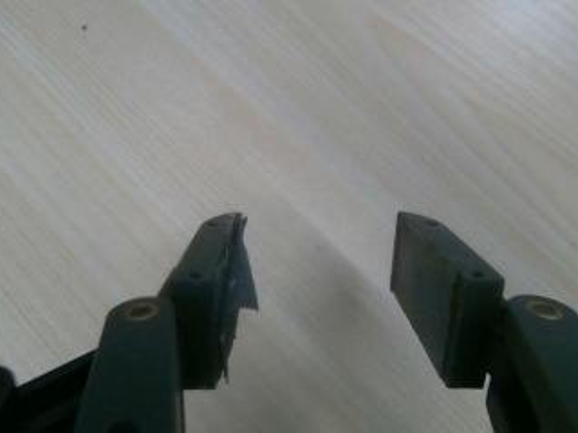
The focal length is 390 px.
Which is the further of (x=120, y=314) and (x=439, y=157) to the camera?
(x=439, y=157)

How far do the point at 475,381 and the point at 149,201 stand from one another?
112 mm

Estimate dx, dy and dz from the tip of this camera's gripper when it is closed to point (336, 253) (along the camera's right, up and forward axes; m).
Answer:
(0.010, -0.007, 0.026)

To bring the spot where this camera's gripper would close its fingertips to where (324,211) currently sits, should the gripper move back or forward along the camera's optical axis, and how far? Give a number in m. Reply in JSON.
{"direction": "forward", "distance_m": 0.029}

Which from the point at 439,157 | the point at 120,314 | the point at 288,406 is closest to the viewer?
the point at 120,314

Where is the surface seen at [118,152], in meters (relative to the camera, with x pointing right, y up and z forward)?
(-0.062, 0.023, 0.142)

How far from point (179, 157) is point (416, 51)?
103 mm

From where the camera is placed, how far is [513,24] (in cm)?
16.4

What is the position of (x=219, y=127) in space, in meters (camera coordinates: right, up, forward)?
(-0.026, 0.033, 0.146)

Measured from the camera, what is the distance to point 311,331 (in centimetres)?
13.3

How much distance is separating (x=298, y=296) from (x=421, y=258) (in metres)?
0.057

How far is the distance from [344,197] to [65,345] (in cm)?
10.6

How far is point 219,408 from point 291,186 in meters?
0.078

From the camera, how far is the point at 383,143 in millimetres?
149

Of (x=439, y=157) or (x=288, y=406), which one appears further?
(x=439, y=157)

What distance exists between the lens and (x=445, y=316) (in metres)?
0.077

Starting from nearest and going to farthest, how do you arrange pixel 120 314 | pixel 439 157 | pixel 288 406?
pixel 120 314 → pixel 288 406 → pixel 439 157

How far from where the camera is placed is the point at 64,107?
144 mm

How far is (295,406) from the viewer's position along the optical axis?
127 mm

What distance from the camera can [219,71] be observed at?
15.1 cm

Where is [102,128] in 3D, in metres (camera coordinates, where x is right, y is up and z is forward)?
(-0.069, 0.032, 0.143)

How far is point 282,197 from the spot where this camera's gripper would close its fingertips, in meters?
0.034

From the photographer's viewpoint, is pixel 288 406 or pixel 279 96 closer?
pixel 288 406

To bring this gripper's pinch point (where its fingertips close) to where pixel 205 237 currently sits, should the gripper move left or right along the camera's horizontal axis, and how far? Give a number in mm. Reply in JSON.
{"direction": "left", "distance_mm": 25}

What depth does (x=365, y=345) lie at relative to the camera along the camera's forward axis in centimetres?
13.3

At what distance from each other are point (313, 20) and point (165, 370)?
0.487ft

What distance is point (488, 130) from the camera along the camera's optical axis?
0.153 m
